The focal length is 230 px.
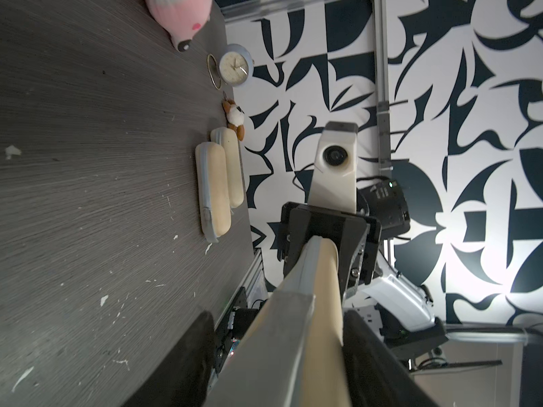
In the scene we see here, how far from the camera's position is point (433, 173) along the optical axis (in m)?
0.680

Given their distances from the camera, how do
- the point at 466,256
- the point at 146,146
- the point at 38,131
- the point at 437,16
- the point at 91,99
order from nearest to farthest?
the point at 38,131 → the point at 91,99 → the point at 146,146 → the point at 437,16 → the point at 466,256

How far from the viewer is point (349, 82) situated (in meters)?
0.684

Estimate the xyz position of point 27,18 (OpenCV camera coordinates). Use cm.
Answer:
(-21.4, -15.2, 19.8)

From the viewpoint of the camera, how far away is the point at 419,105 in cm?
65.3

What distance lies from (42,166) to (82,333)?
0.513ft

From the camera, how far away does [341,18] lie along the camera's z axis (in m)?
0.654

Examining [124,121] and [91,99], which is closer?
[91,99]

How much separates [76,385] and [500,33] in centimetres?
105.1

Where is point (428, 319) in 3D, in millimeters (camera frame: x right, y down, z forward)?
(267, 184, 390)

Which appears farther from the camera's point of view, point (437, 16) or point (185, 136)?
point (437, 16)

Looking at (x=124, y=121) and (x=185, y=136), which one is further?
(x=185, y=136)

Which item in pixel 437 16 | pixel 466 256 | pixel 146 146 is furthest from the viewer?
pixel 466 256

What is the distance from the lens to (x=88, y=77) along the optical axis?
24.9cm

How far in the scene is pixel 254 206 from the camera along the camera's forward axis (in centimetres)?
82.8

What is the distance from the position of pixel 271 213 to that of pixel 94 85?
24.34 inches

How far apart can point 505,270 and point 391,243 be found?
341 millimetres

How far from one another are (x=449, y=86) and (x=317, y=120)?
0.373 meters

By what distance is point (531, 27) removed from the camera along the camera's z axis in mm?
564

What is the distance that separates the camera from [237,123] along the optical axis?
0.632 meters

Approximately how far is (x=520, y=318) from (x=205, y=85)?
111.7cm

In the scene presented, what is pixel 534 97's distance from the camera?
59.3cm

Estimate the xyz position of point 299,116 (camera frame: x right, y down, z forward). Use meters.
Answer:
(0.093, -0.266, 0.734)
